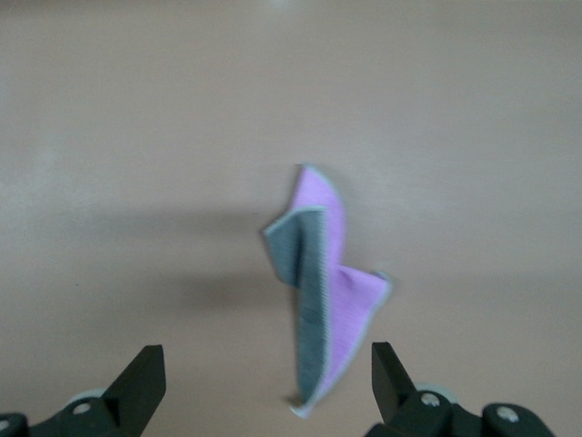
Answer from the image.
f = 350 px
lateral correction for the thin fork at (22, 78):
not found
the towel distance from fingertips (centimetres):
20
